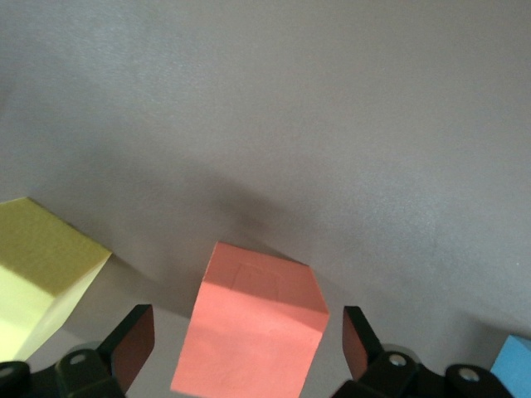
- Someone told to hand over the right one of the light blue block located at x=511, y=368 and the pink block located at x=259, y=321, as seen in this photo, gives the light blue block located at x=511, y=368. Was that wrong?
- No
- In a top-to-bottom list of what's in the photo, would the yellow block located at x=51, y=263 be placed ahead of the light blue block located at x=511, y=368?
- Yes
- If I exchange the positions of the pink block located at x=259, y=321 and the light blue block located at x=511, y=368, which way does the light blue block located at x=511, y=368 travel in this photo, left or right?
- Left
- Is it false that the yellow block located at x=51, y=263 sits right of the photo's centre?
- Yes
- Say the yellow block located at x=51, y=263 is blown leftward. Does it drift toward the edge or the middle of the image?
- The edge
